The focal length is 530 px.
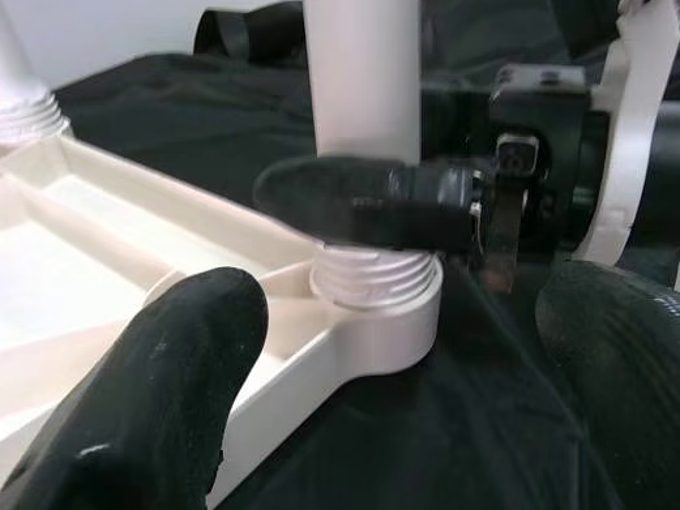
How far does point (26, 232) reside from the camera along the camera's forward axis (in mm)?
310

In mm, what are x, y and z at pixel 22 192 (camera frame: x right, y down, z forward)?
(-191, -38, 317)

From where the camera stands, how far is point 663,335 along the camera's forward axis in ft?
0.22

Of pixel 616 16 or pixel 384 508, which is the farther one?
pixel 384 508

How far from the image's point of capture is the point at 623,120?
137mm

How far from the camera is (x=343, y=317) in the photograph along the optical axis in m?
0.20

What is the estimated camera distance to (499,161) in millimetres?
153

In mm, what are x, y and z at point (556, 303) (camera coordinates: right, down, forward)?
(39, 9, 92)

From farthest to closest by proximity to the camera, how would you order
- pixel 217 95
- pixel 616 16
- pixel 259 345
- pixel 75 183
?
1. pixel 217 95
2. pixel 75 183
3. pixel 616 16
4. pixel 259 345

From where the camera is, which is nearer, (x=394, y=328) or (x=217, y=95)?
(x=394, y=328)

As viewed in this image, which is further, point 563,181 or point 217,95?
point 217,95

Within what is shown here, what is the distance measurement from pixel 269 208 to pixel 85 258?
0.16m

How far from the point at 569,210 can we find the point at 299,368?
0.10 metres

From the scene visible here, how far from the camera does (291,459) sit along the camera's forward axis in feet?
0.61

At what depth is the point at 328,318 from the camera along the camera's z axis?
0.674 feet

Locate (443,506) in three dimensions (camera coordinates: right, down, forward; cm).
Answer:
(3.3, 8.2, 16.5)

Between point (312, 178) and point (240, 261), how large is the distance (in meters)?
0.13

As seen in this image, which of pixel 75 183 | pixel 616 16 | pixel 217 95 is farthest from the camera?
pixel 217 95

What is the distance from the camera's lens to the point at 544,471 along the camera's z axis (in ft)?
0.57

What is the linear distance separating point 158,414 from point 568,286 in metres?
0.07

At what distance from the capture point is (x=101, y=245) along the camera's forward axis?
0.29 m

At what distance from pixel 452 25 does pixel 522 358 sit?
491 mm

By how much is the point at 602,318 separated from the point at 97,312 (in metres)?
0.23
